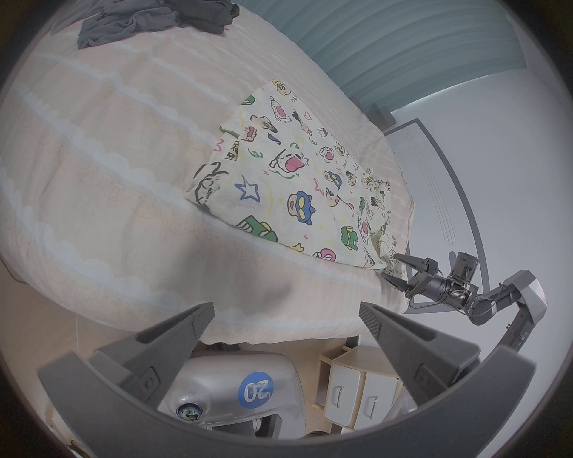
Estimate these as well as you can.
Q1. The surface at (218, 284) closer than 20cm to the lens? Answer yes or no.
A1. Yes

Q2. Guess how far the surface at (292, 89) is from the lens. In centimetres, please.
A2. Somewhere near 30.5cm.

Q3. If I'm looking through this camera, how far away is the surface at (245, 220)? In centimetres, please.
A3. Looks like 13.6cm.

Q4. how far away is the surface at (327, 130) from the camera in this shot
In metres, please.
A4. It's about 0.367m away.

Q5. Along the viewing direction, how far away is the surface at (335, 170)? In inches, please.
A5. Estimated at 12.9in.

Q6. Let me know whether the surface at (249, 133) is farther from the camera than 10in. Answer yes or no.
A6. No

